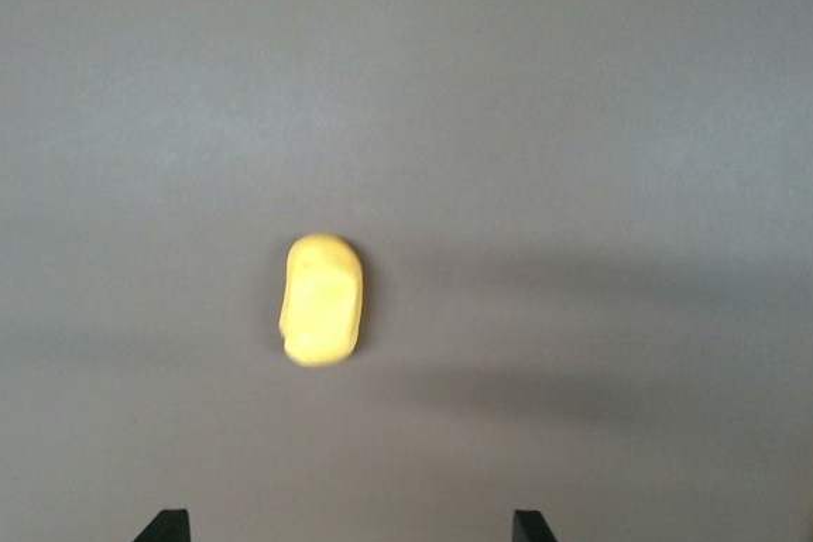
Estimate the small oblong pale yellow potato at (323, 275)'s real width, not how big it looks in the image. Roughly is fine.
5 cm.
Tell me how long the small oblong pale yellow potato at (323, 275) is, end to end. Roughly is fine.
9 cm.
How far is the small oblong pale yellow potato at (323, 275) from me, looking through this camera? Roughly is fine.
37 cm.
